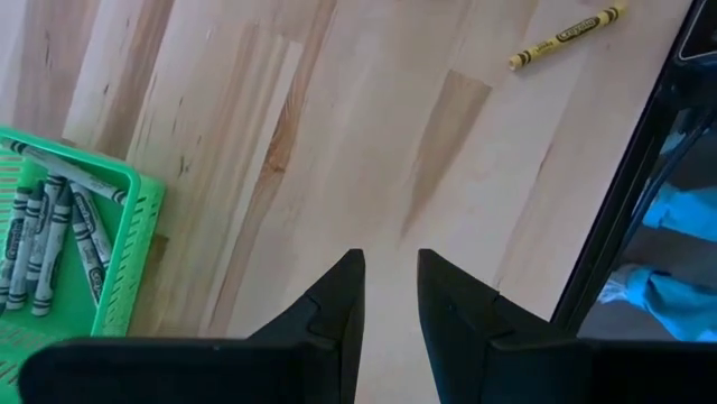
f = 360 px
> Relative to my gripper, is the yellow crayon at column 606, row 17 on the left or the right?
Right
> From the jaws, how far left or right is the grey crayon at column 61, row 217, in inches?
8.2 in to the left
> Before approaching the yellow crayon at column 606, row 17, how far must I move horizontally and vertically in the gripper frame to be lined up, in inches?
5.8 in to the right / 3.5 in up
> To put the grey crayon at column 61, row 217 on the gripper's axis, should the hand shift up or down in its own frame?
Down
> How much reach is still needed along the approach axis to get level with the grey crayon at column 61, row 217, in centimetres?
12.1 cm
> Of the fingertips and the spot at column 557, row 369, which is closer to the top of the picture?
The fingertips
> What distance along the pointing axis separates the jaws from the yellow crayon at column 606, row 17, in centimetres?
16.0 cm
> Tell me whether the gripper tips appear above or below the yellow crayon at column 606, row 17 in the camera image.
Below
